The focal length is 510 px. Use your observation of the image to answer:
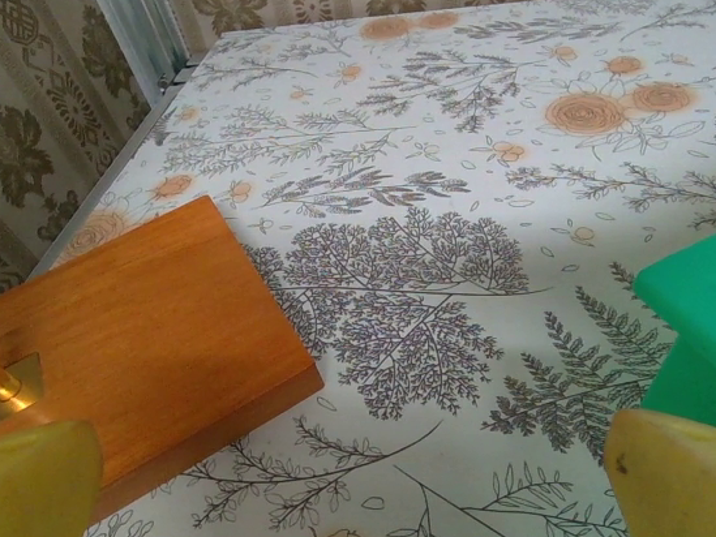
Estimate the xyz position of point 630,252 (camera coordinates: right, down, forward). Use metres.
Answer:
(0.112, -0.007, 0.211)

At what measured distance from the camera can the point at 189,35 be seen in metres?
0.454

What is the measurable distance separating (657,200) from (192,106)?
29.7 centimetres

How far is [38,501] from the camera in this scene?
77 millimetres

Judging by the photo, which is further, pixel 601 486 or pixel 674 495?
pixel 601 486

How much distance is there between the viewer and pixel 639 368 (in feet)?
0.585

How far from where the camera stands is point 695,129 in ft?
0.838

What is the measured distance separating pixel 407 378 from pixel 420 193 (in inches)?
4.09

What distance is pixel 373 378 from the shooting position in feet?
0.629

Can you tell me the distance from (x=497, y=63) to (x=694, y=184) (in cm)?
14.9

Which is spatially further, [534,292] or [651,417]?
[534,292]

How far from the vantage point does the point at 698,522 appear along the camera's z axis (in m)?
0.073

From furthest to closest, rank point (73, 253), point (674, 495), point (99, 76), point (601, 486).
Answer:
point (99, 76) > point (73, 253) > point (601, 486) > point (674, 495)

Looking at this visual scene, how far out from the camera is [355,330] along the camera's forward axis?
8.17 inches

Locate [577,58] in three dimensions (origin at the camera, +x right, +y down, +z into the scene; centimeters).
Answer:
(13.7, -13.2, 31.7)

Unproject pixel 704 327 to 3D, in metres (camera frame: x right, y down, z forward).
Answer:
(0.067, 0.011, 0.100)

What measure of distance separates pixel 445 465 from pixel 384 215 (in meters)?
0.123

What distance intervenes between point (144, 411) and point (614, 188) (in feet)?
0.728

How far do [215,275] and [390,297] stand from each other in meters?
0.075

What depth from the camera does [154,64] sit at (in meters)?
0.439

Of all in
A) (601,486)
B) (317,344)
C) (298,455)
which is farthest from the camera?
(317,344)

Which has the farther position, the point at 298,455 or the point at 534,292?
the point at 534,292

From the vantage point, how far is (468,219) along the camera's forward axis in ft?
0.784
